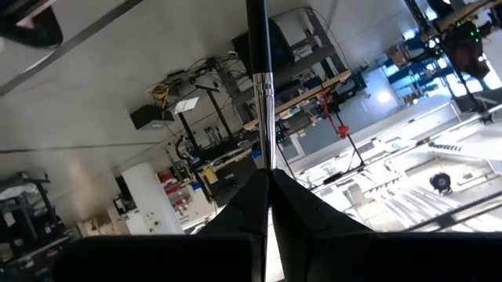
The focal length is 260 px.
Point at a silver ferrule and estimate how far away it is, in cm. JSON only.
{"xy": [262, 78], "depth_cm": 9.8}
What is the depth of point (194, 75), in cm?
280.1
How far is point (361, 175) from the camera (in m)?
4.557
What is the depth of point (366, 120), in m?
4.749
